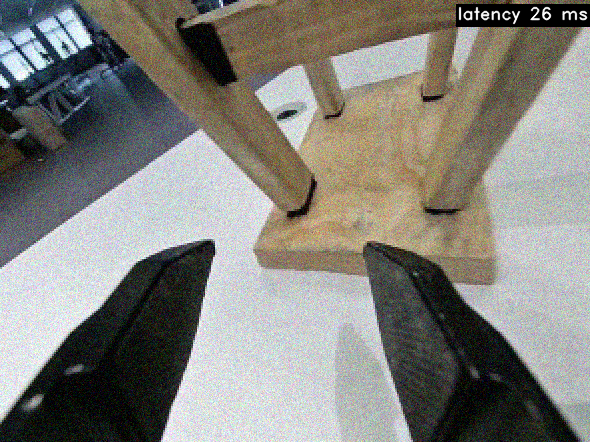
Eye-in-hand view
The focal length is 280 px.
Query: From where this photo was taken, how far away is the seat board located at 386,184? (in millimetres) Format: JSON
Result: {"estimate_mm": 190}
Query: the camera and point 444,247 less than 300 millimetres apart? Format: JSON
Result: {"estimate": true}
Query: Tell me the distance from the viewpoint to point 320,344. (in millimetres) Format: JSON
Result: {"estimate_mm": 156}
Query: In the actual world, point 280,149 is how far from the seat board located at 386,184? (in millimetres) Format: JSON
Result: {"estimate_mm": 76}
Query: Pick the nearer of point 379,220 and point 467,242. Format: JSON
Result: {"estimate": "point 467,242"}
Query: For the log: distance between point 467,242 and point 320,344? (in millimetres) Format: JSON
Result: {"estimate_mm": 95}
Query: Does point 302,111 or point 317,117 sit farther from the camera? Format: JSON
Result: {"estimate": "point 302,111"}
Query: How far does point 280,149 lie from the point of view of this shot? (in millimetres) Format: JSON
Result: {"estimate_mm": 174}
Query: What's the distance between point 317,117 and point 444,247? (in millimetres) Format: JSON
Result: {"estimate_mm": 202}
